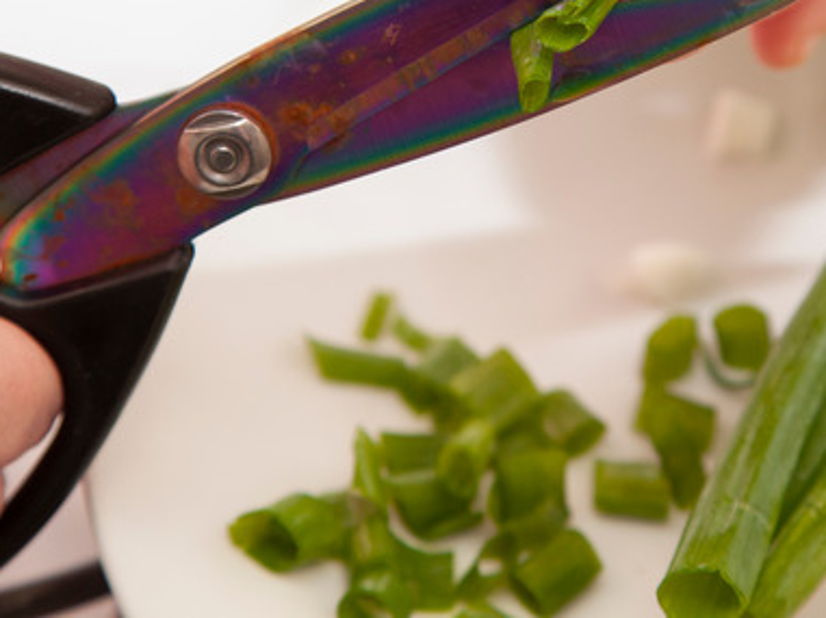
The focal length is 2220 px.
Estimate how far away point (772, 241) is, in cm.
38.3
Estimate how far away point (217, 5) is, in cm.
43.1
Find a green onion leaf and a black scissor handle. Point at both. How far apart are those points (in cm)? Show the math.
Green onion leaf: pixel (295, 530), depth ≈ 31.7 cm
Black scissor handle: pixel (87, 389), depth ≈ 31.2 cm
Gap in the image plane ≈ 3.5 cm
Depth gap = 31.7 − 31.2 = 0.5 cm
Straight-line distance = √(gap in the image plane² + depth gap²) = √(3.5² + 0.5²) = 3.5 cm
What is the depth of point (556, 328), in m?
0.369
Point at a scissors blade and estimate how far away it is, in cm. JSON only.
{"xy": [332, 81], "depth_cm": 29.6}
